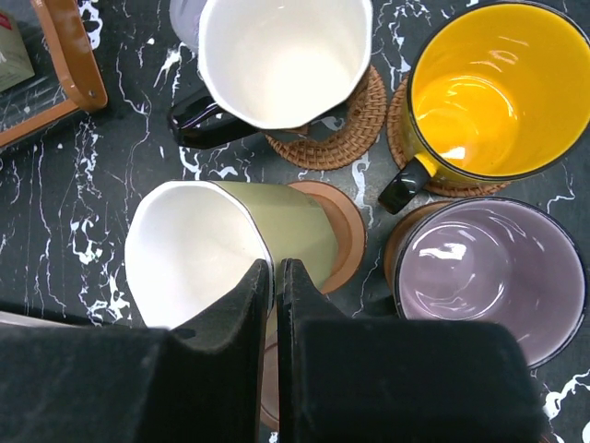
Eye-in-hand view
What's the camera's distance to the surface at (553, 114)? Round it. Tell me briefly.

20 centimeters.

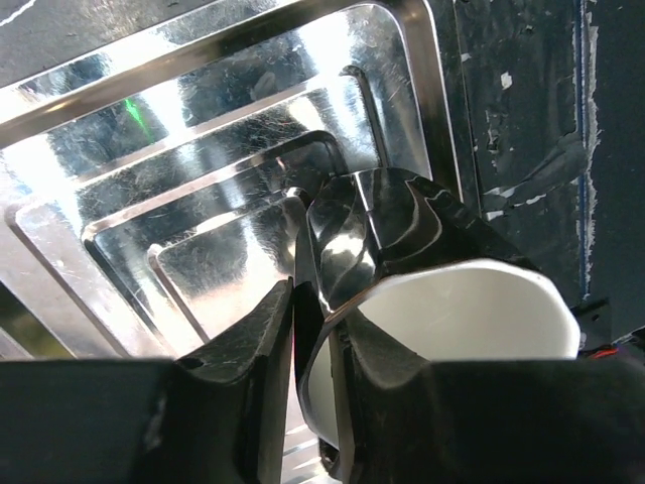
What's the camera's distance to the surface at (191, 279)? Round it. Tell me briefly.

21 centimeters.

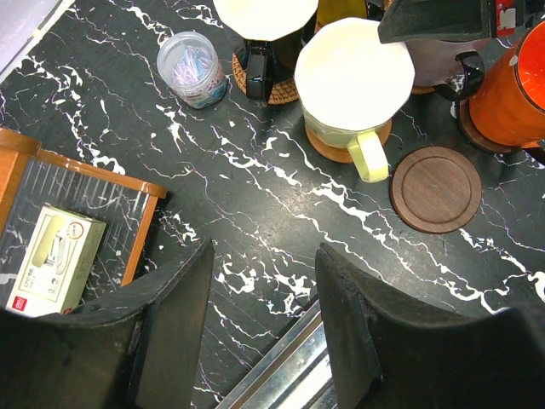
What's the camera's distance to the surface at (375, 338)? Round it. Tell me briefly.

7 centimeters.

